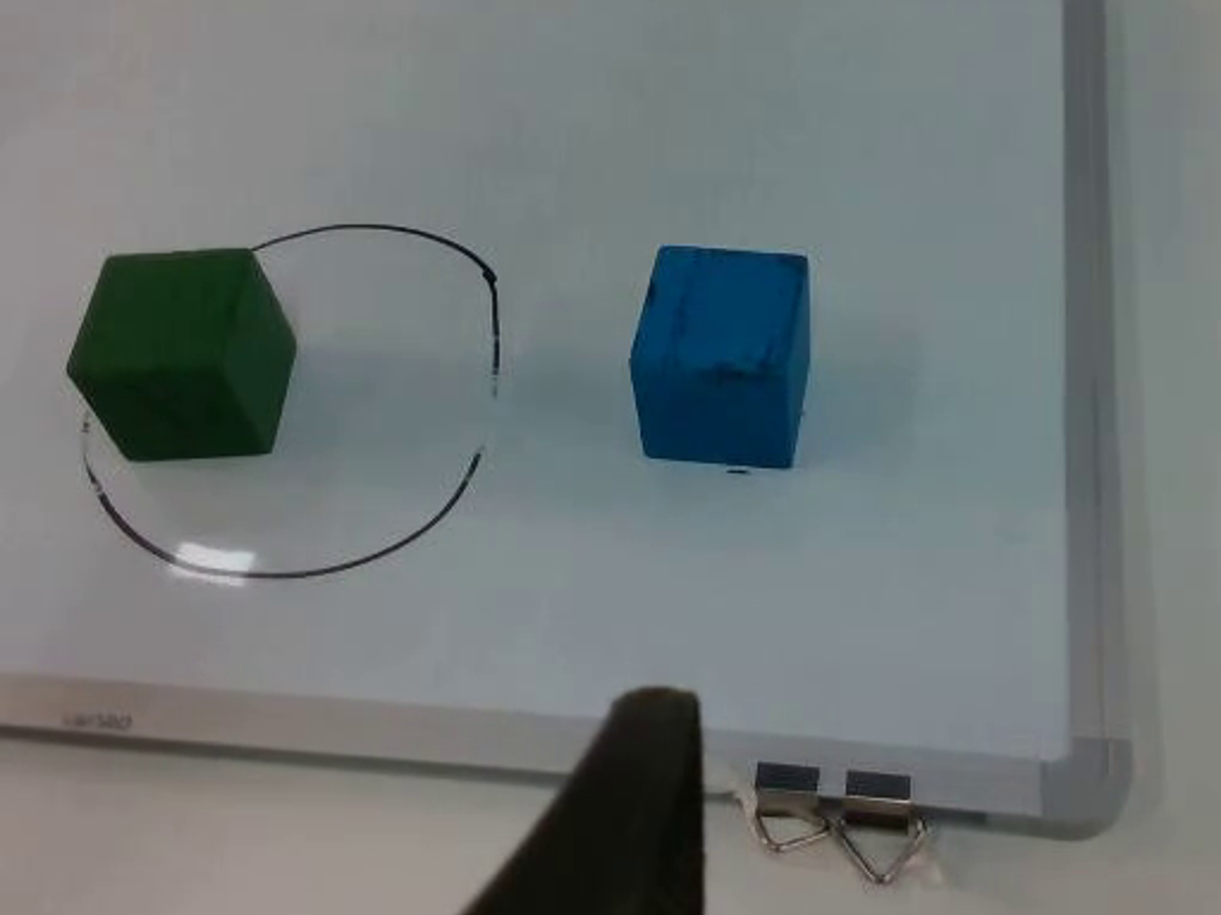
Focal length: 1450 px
If the wrist camera were rolled a half turn about its viewing axis before the shot, which side of the green cube @ (182, 354) would the binder clip appear on, right or left?
Answer: left
If I'm facing the camera, should I look to my right or left of the binder clip to find the green cube @ (182, 354)?
Answer: right
In pixel coordinates with the origin at the top-left and y increasing downward, which has the smaller y value: the blue cube @ (722, 354) or the binder clip?
Answer: the blue cube
